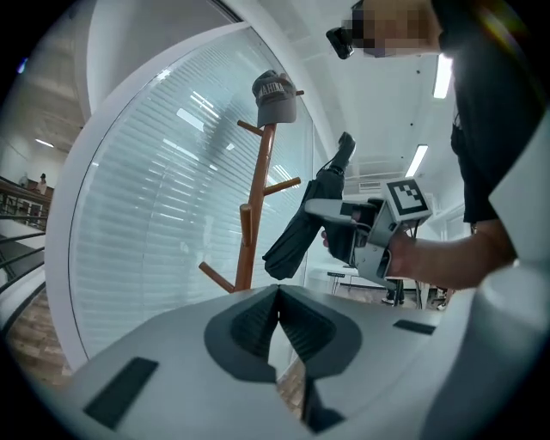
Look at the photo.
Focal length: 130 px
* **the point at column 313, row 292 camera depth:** 9.2 cm.
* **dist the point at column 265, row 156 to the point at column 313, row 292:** 28.0 cm.
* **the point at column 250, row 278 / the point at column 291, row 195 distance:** 56.4 cm.
